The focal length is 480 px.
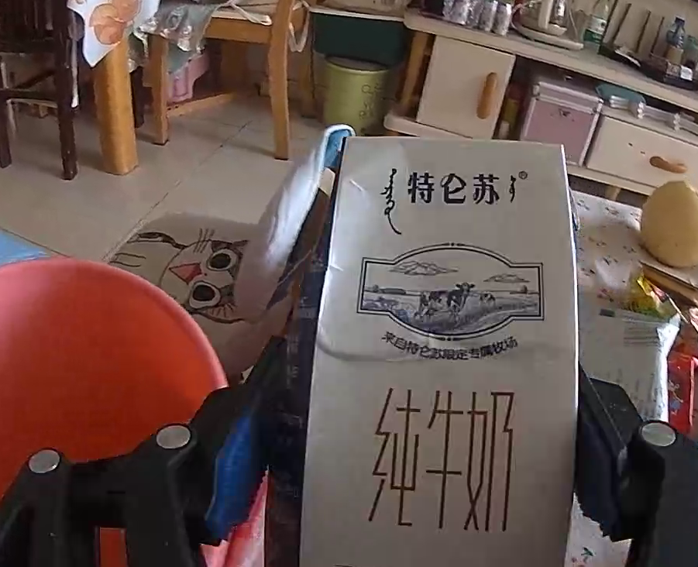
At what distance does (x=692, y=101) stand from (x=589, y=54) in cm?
37.7

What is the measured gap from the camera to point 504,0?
3.976 feet

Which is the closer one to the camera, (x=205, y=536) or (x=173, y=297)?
(x=205, y=536)

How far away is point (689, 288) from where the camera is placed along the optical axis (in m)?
0.28

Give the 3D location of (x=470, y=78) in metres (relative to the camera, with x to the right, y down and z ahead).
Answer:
(0.350, -0.601, 1.272)

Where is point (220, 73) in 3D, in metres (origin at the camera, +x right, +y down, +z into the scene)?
(-0.536, -0.811, 1.717)

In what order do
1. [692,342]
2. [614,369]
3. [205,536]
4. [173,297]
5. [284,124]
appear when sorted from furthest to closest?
[284,124]
[173,297]
[692,342]
[614,369]
[205,536]

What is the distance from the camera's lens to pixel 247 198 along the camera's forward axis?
4.022 feet

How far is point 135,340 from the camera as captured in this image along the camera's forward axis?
24.1cm

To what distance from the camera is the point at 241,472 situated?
85 millimetres

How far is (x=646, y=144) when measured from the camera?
1224 millimetres

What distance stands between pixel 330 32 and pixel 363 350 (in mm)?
1511

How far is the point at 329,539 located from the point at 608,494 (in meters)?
0.05

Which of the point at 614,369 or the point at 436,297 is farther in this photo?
the point at 614,369

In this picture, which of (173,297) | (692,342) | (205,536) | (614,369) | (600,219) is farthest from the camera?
(173,297)

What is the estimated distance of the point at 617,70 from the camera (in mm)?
1174

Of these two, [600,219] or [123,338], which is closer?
[123,338]

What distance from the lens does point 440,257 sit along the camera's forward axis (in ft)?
0.32

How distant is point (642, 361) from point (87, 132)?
166.8cm

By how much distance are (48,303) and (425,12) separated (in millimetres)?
1339

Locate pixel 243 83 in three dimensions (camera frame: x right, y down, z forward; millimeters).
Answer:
(-439, -778, 1743)

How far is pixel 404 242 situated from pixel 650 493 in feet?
0.23

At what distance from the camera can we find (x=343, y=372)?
0.09m
